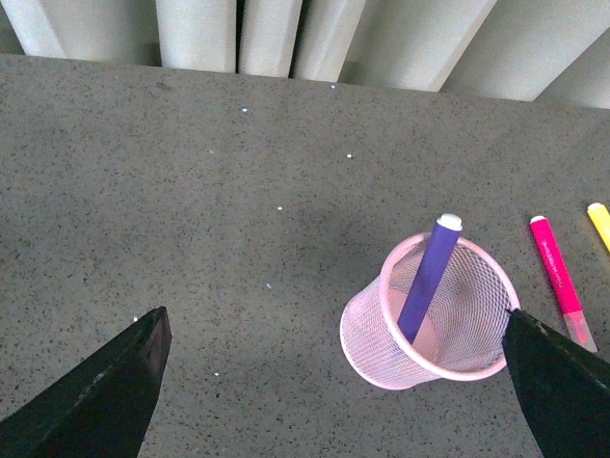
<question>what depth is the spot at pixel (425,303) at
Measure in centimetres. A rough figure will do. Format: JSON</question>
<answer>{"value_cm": 26}</answer>
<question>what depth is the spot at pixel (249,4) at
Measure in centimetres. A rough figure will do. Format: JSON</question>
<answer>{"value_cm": 37}</answer>
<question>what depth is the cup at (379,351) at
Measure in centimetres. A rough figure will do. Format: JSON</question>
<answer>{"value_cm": 25}</answer>
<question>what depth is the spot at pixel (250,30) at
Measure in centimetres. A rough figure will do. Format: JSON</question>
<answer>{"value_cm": 39}</answer>
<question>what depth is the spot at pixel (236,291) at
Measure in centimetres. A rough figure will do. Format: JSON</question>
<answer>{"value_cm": 32}</answer>
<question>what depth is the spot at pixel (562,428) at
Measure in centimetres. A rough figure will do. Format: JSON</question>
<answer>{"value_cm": 8}</answer>
